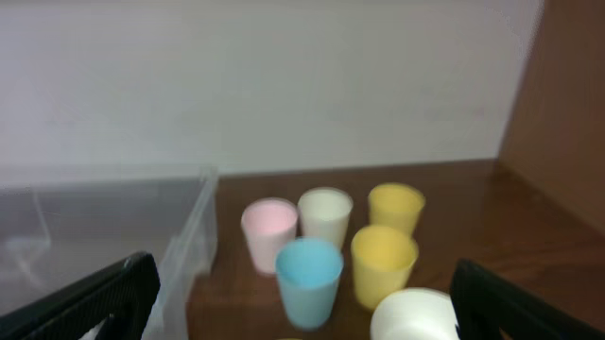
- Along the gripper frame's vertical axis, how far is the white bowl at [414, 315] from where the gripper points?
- down by 23.8 centimeters
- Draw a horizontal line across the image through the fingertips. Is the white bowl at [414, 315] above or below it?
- below
